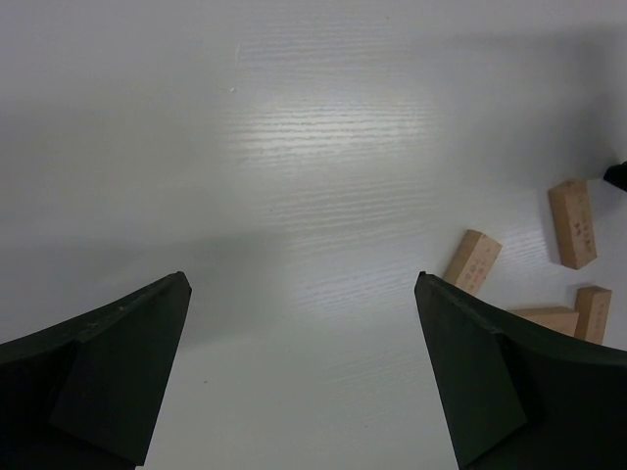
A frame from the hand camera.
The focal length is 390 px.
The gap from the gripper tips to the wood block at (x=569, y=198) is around 27 cm.
